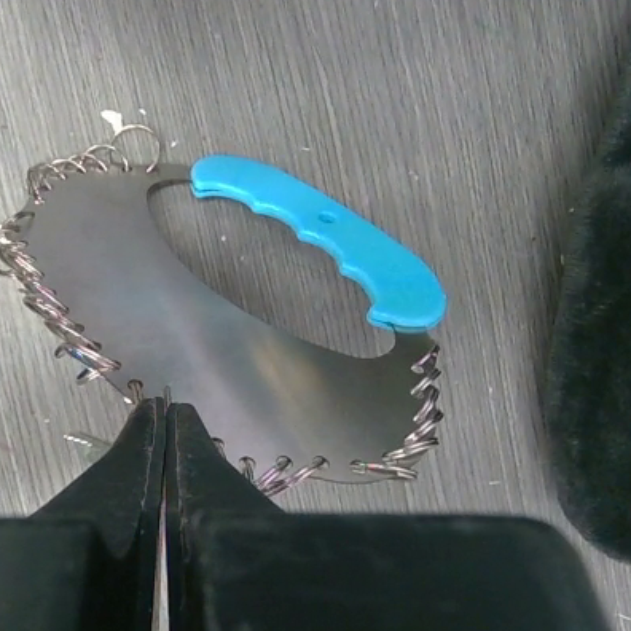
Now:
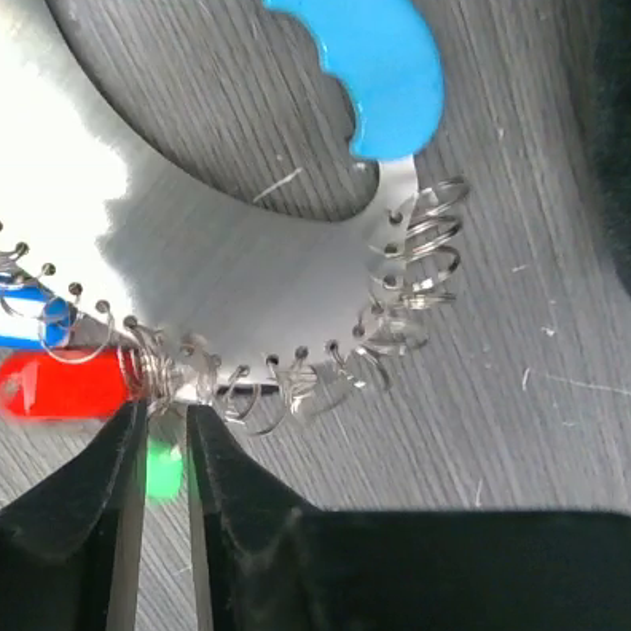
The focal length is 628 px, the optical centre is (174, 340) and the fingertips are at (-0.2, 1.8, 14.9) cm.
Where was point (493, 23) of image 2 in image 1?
[492, 324]
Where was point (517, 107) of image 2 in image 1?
[502, 376]
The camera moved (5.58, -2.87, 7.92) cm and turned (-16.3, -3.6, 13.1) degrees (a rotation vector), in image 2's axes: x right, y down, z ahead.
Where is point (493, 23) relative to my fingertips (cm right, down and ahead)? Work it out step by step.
In image 1: (492, 324)
Lens distortion: small
Corrected for the turn = (492, 324) rotated by (16.3, 3.6, -13.1) degrees = (532, 50)
Shift in x = 532 - 493 = 39 px
Pixels from centre = 532 - 174 = 358 px
Depth = (focal length * move right - pixels from centre * move ahead) / shift = (628 * 5.58 - 358 * 7.92) / 39 = (3504.24 - 2835.36) / 39 = 668.88 / 39 = 17.2 cm
Right of the camera: about 8.9 cm
Down from the camera: about -8.9 cm
From the fingertips = (right, down, depth) - fingertips = (8.9, -8.9, 17.2) - (-0.2, 1.8, 14.9) = (9.1, -10.7, 2.3) cm
Between the fingers? no
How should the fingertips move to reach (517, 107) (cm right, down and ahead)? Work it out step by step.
In image 1: (502, 376)
Lens distortion: small
Corrected for the turn = (502, 376) rotated by (16.3, 3.6, -13.1) degrees = (548, 107)
Shift in x = 548 - 517 = 31 px
Pixels from centre = 548 - 174 = 374 px
Depth = (focal length * move right - pixels from centre * move ahead) / shift = (628 * 5.58 - 374 * 7.92) / 31 = (3504.24 - 2962.08) / 31 = 542.16 / 31 = 17.5 cm
Right of the camera = (x - centre x) * depth / focal length = (517 - 174) * 17.5 / 628 = 9.6 cm
Down from the camera = (y - centre y) * depth / focal length = (107 - 340) * 17.5 / 628 = -6.5 cm
From the fingertips = (right, down, depth) - fingertips = (9.6, -6.5, 17.5) - (-0.2, 1.8, 14.9) = (9.8, -8.3, 2.6) cm
Between the fingers? no
